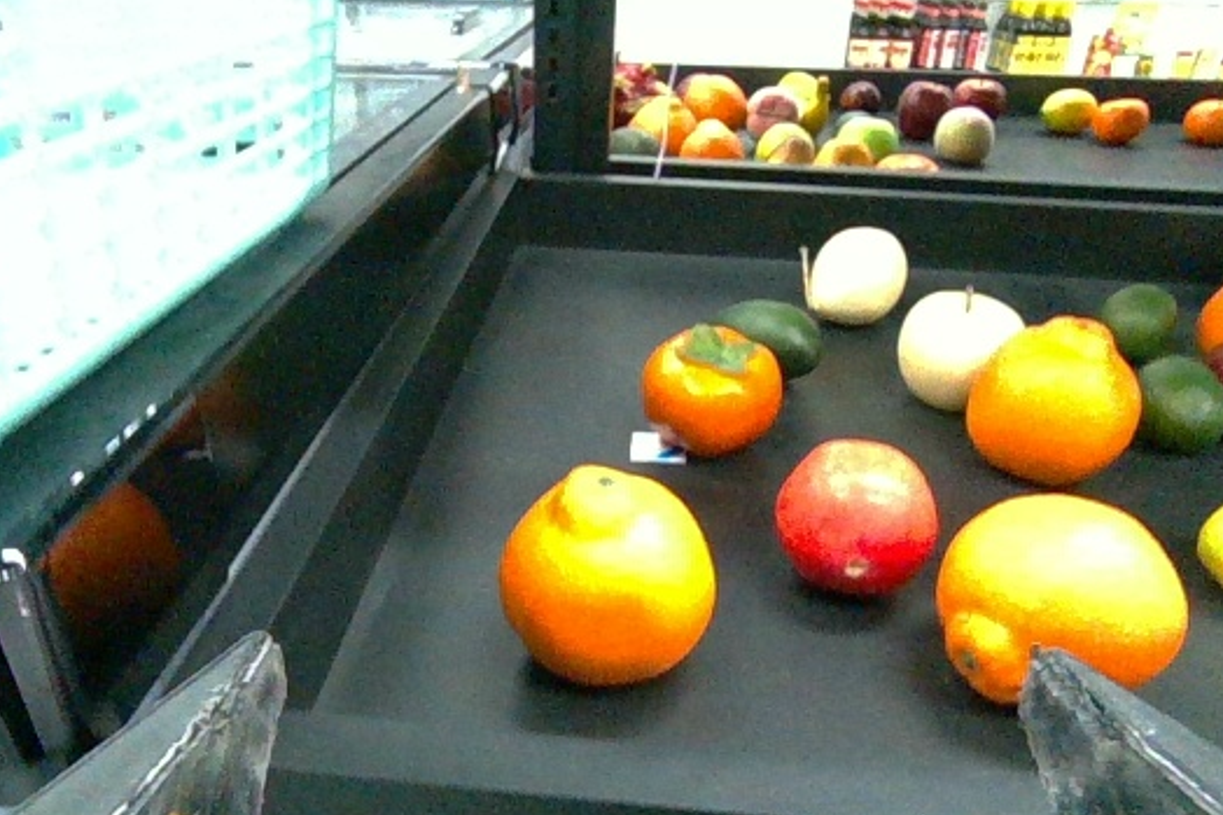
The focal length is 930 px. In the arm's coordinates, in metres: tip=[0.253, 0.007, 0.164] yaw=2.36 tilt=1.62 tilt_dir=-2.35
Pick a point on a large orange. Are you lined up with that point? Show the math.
Large orange: pixel (610, 573)
Spot straight below the gripper: below the picture
Gap right in the picture ~ 0.014 m
Gap up in the picture ~ 0.241 m
Picture right, in the arm's axes = (cos(yaw), sin(yaw)) = (cos(2.36), sin(2.36)) = (-0.710, 0.704)
Picture up, in the arm's axes = (-sin(yaw), cos(yaw)) = (-0.704, -0.710)
Move = gap right * picture right + gap up * picture up = 0.014 * (-0.710, 0.704) + 0.241 * (-0.704, -0.710) = (-0.180, -0.161) m
Goal = tip + move = (0.253, 0.007) + (-0.180, -0.161) = (0.073, -0.154) m
Distance to move = sqrt((-0.180)**2 + (-0.161)**2) = 0.241 m
Lined up (within 0.02 m)? 0.241 >= 0.02, so no
